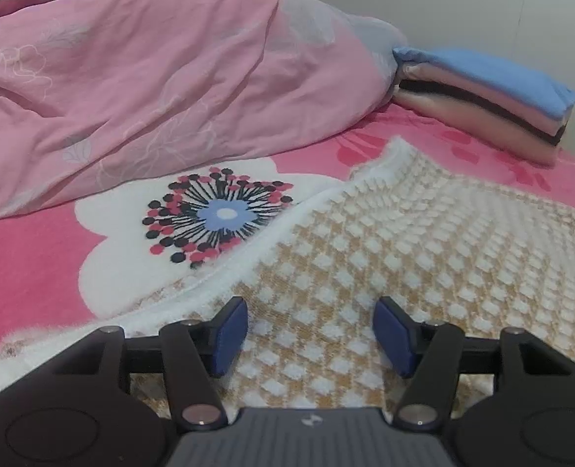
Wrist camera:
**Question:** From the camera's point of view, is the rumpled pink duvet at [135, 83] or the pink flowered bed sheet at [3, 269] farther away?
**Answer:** The rumpled pink duvet, by depth.

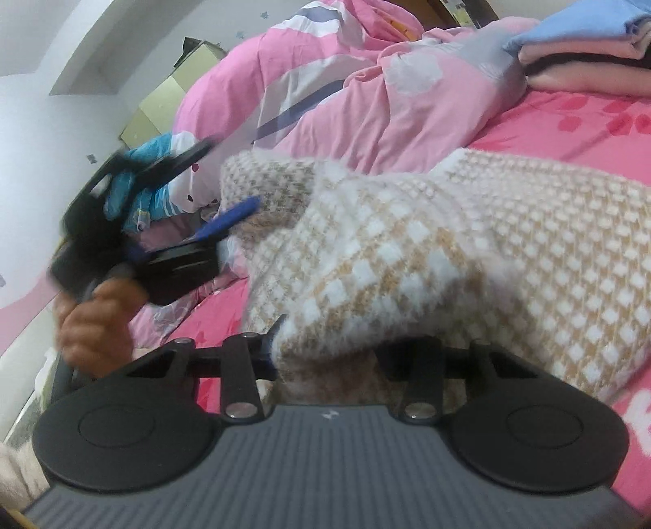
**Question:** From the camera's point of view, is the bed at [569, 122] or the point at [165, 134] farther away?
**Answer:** The point at [165, 134], by depth.

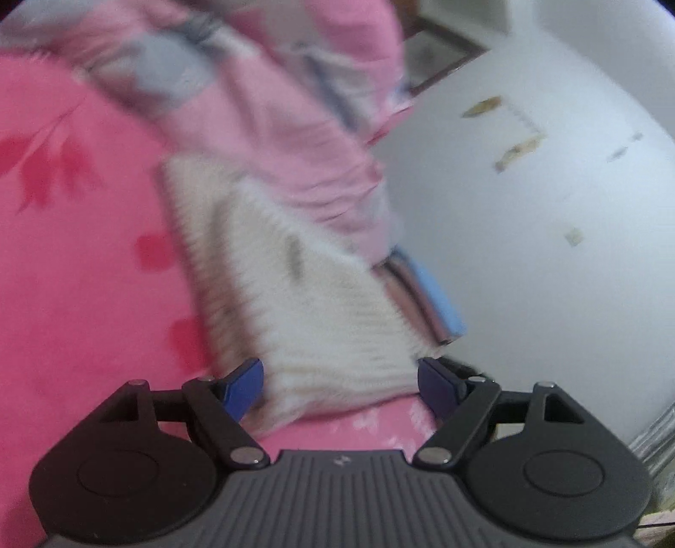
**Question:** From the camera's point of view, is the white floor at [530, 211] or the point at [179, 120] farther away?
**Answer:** The white floor at [530, 211], by depth.

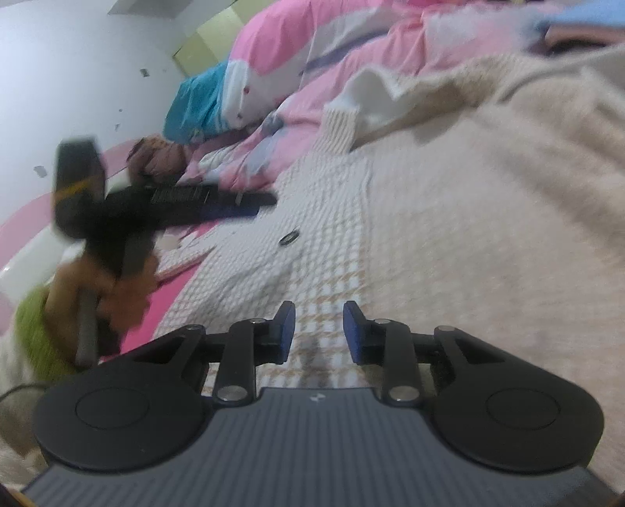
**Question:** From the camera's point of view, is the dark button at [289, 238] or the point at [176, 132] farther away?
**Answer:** The point at [176, 132], by depth.

